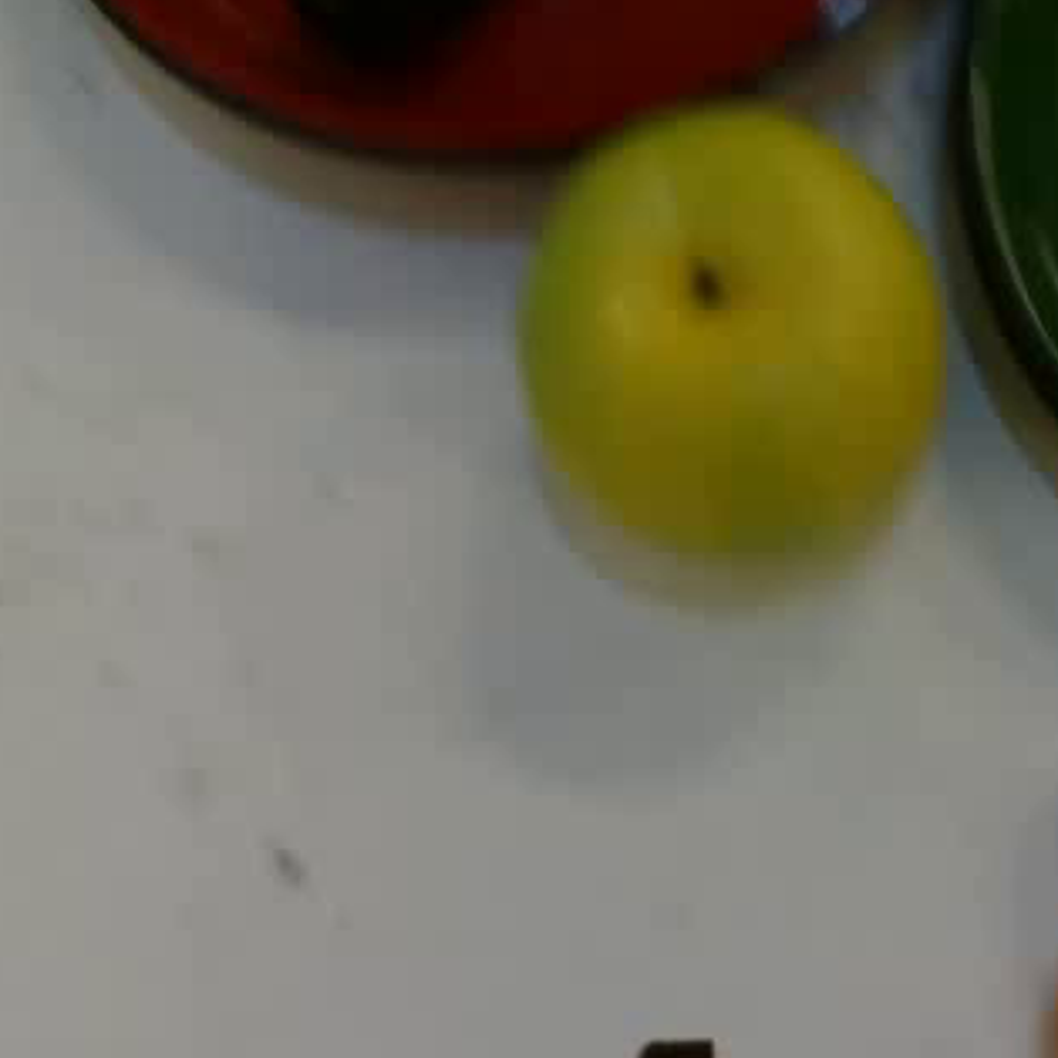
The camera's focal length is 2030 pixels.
### Can you confirm whether the yellow-green apple at x=732, y=328 is wider than 5 cm? (yes/no)
Yes

### Which way should someone move the yellow-green apple at x=732, y=328 so it appears centred left-to-right in the photo, with the camera unchanged?
Left

